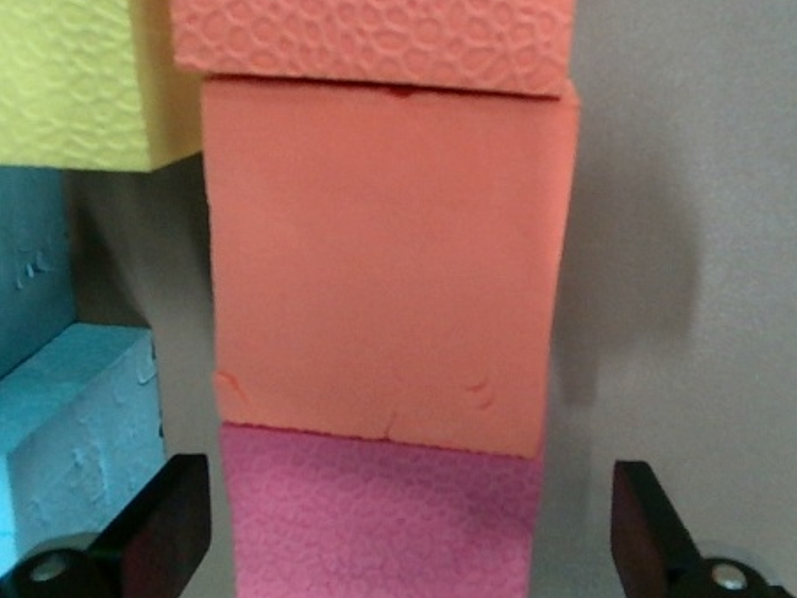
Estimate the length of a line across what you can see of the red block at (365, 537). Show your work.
True size: about 5.7 cm
Opposite edges: (234, 537), (532, 537)
Size in pixels = 532 - 234 = 298 px
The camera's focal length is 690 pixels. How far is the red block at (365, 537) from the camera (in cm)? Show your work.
Depth = focal length * true size / size in pixels = 690 * 5.7 / 298 = 13.2 cm
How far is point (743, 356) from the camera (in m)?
0.167
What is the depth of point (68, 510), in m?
0.157
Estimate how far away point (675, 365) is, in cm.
17.0
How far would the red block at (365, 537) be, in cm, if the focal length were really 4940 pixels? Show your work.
Depth = focal length * true size / size in pixels = 4940 * 5.7 / 298 = 94.5 cm
